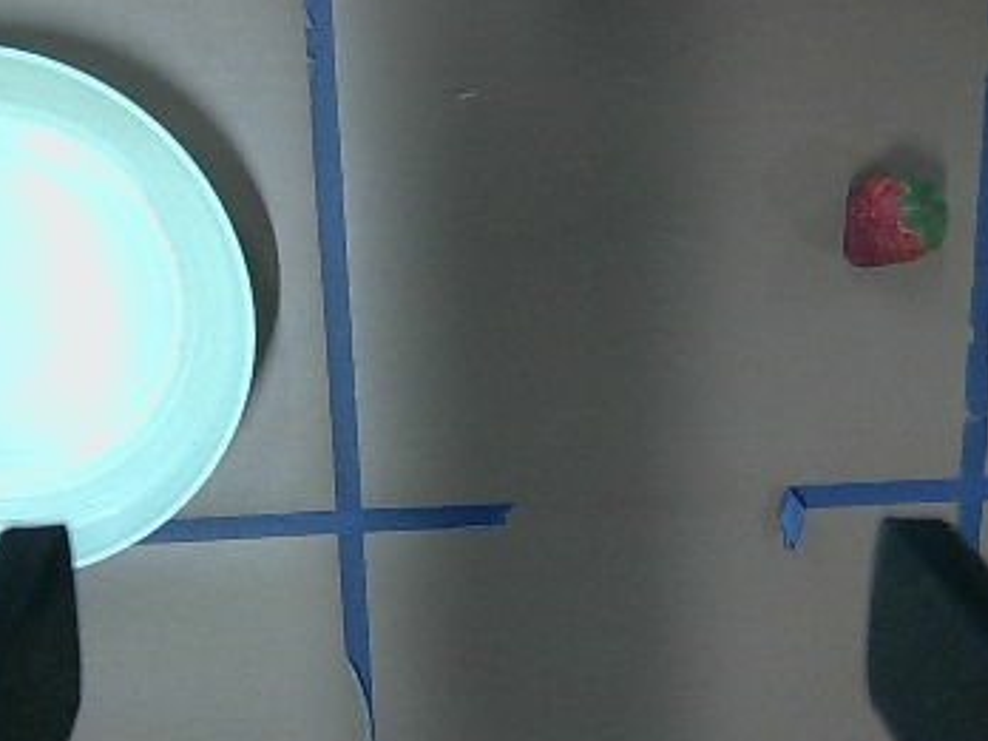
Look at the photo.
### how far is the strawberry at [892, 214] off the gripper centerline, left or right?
15.8 centimetres to the right

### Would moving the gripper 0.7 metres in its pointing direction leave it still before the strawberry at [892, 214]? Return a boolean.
false

